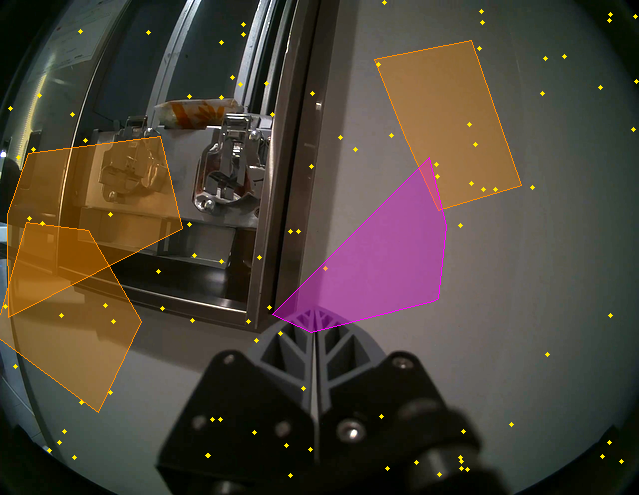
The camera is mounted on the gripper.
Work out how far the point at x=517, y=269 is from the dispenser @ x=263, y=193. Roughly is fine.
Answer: 292 millimeters
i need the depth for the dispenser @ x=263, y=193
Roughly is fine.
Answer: 218 millimeters
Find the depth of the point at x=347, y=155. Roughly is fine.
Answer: 264 millimeters
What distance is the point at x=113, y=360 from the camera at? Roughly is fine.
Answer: 297 millimeters
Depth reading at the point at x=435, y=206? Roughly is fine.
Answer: 258 millimeters
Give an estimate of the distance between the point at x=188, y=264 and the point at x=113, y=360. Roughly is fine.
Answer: 226 millimeters
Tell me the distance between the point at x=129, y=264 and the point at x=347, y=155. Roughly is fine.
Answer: 267 millimeters
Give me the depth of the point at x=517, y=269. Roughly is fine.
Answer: 252 millimeters
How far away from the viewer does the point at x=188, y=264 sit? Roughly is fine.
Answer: 236 millimeters
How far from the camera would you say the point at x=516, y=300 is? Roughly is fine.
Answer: 252 millimeters
